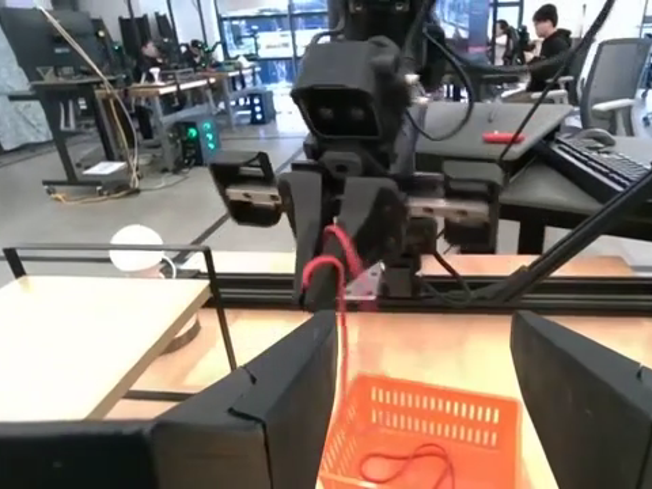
Input: Check the wrist cam and decide if the hand goes up or down to aim at the orange basket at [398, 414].
Output: down
Input: how far in front of the tool tip is the orange basket, along the approach
Output: 23.8 cm
